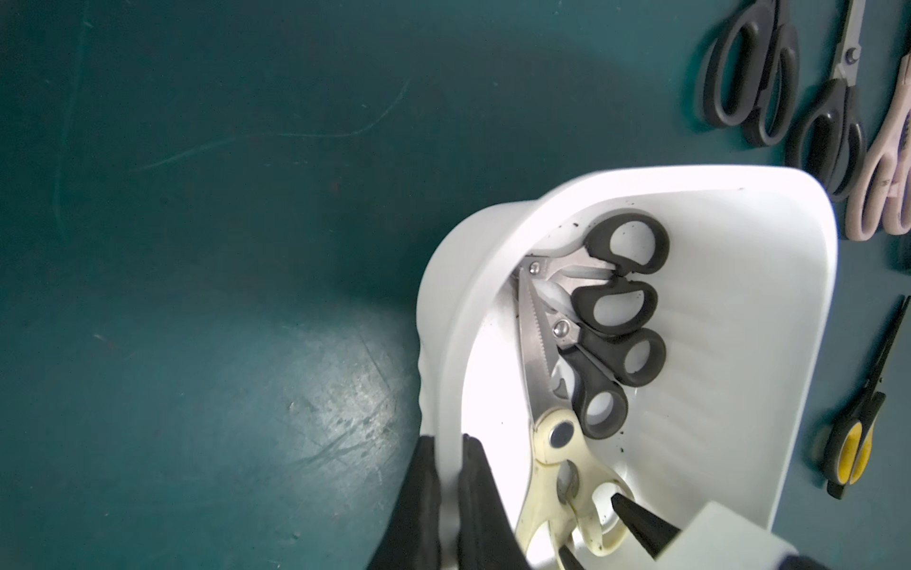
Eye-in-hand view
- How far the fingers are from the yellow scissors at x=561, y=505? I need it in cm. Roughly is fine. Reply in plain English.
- I estimate 13 centimeters.
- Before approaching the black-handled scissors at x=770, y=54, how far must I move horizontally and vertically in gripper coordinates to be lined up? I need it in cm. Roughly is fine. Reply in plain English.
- You'd move 19 centimeters to the right and 11 centimeters up.
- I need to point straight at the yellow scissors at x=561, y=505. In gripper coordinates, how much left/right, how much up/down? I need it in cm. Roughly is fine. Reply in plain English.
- In the tool frame, pointing the fingers straight at the yellow scissors at x=561, y=505 calls for a shift of 6 centimeters to the right and 10 centimeters down.
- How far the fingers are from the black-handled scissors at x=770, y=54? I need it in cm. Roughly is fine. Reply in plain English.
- I estimate 27 centimeters.
